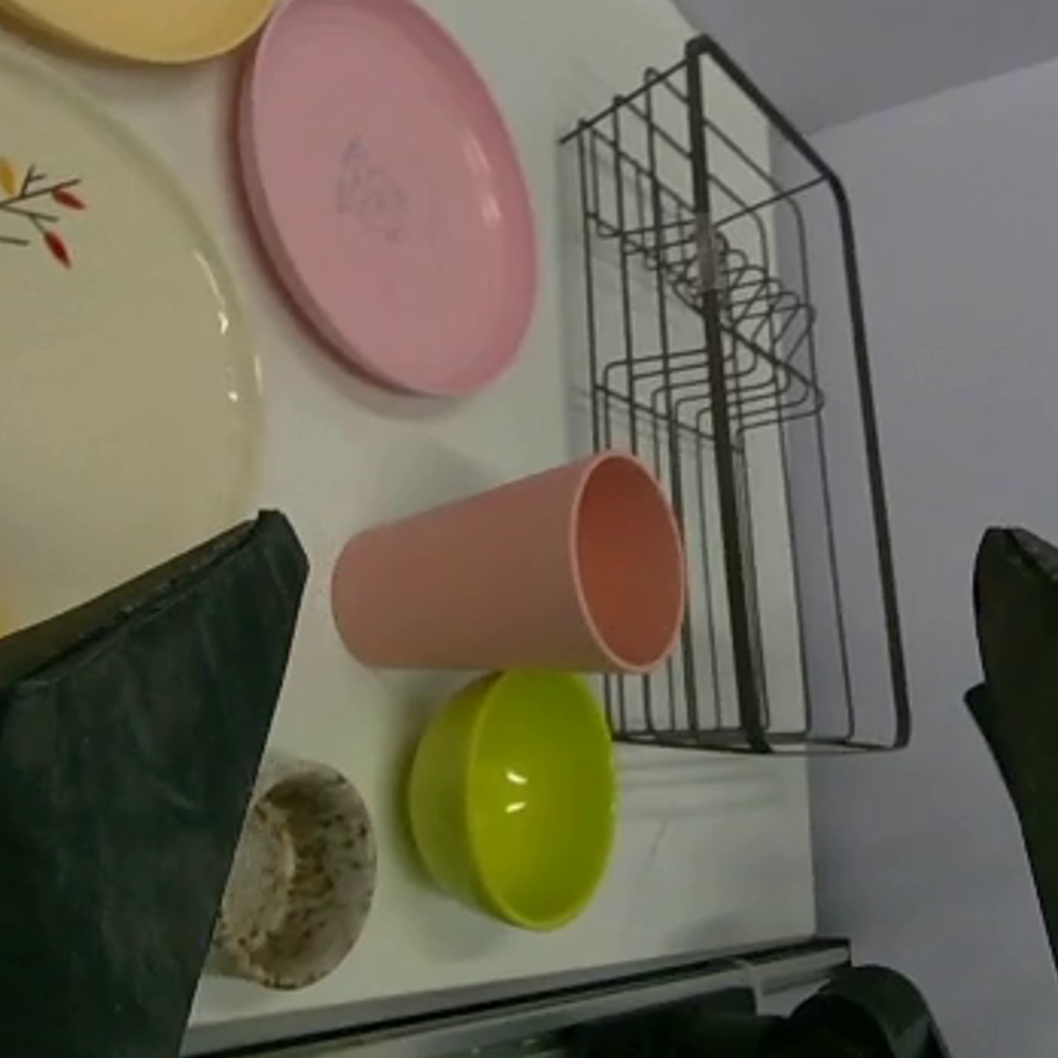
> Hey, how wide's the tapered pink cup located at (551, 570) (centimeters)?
Best guess: 7.0cm.
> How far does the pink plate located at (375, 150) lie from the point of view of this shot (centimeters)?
Its depth is about 56.7cm.
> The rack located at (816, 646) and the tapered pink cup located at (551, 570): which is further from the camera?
Looks like the rack.
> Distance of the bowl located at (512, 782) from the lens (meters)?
About 0.541m.
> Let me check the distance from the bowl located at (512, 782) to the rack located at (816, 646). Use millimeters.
About 484mm, straight-line.
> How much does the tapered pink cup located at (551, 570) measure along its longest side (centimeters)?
I'd say 14.3cm.
